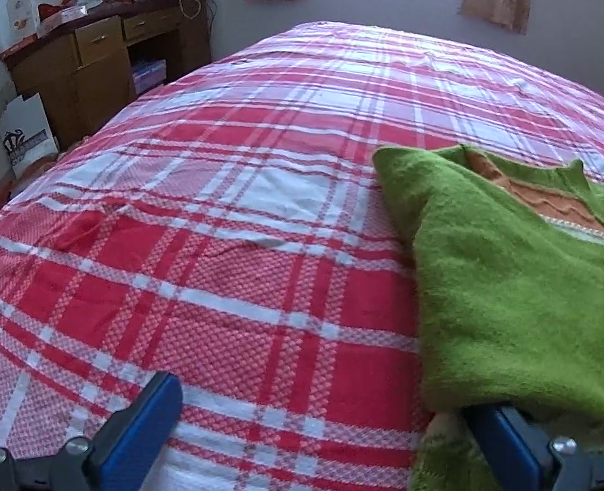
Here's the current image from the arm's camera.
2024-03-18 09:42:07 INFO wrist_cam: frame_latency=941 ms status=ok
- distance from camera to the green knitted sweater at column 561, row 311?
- Approx. 0.107 m
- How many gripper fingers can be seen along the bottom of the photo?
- Two gripper fingers can be seen.
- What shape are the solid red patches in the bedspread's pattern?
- Roughly rectangular
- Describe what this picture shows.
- A gripper is at a folded green garment lying on a bed with a red and white plaid cover, with a wooden desk in the background.
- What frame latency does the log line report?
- 941 ms
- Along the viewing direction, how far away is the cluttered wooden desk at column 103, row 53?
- Approx. 1.104 m
